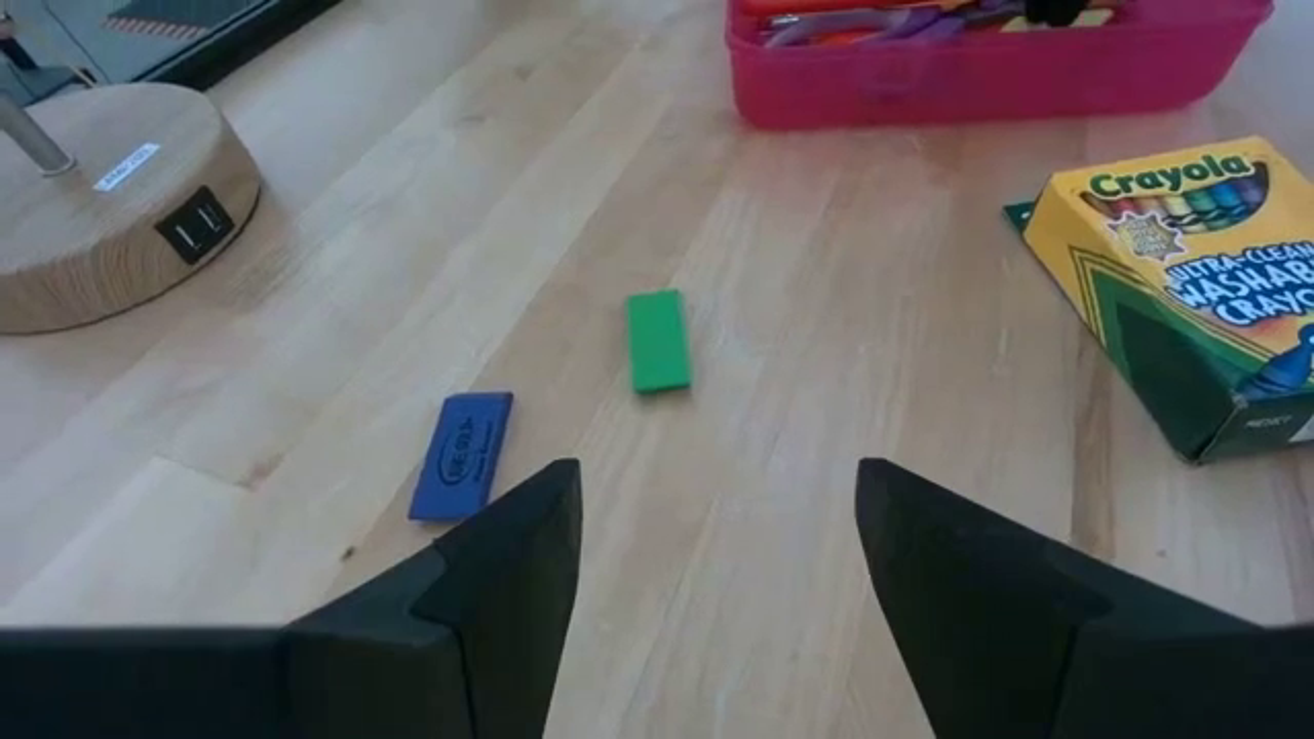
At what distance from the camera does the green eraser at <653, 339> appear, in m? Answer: I'd estimate 0.226 m.
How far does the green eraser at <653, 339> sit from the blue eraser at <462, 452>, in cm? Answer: 7.2 cm or so.
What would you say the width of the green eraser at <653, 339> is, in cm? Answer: 2.0 cm or so.
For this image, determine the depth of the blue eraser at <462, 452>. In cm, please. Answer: 20.4 cm.
